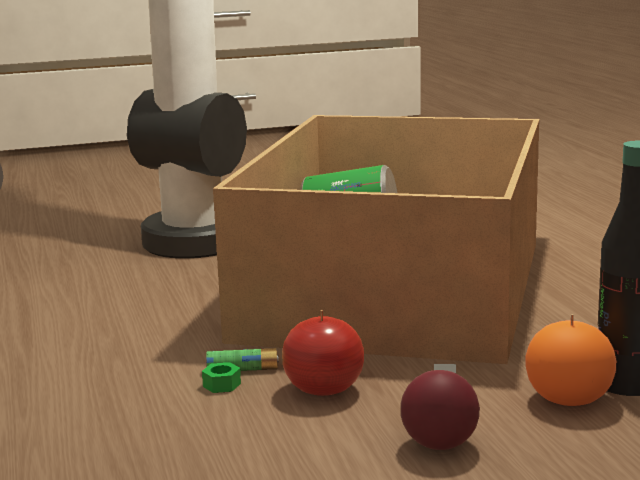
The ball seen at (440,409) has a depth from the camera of 90cm.
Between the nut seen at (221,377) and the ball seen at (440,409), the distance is 25cm.
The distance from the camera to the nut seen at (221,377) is 105cm.
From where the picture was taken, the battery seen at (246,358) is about 109cm away.
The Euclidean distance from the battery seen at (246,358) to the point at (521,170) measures 35cm.
